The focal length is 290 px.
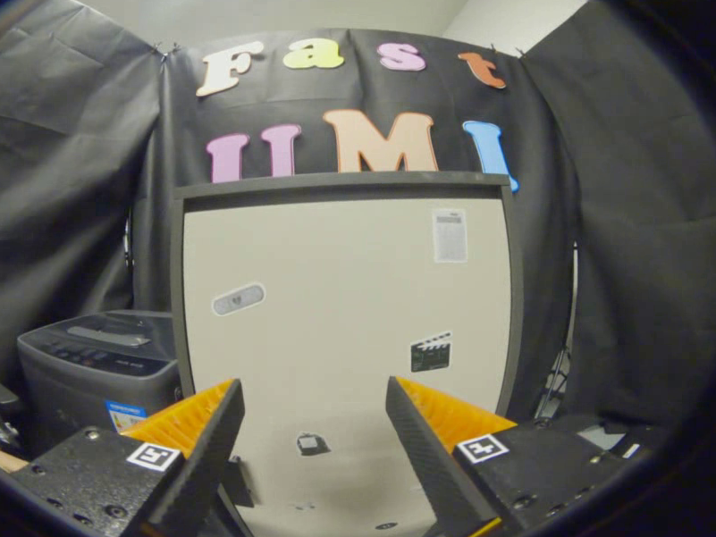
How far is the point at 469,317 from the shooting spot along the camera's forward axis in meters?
0.225

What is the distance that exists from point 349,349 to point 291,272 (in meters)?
0.080

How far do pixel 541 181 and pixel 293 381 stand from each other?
0.727 meters

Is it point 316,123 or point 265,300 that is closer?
point 265,300

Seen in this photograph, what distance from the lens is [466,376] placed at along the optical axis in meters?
0.222

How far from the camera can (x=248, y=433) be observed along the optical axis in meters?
0.200

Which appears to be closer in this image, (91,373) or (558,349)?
(91,373)

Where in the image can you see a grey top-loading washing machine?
(96, 368)

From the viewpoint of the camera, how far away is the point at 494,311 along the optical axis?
0.750 feet

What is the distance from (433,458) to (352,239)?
17.7cm

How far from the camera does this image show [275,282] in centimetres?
21.2

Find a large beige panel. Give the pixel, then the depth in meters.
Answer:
(346, 306), 0.216 meters

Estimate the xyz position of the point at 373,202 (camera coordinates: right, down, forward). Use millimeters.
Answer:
(13, -59, 223)

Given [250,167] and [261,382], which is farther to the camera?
[250,167]

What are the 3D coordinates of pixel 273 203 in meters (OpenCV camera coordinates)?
(-0.064, -0.058, 0.216)

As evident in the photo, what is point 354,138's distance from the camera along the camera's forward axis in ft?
1.857

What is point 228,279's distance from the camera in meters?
0.209

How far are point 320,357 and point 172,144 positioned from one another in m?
0.689

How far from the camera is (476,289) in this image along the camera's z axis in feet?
0.746
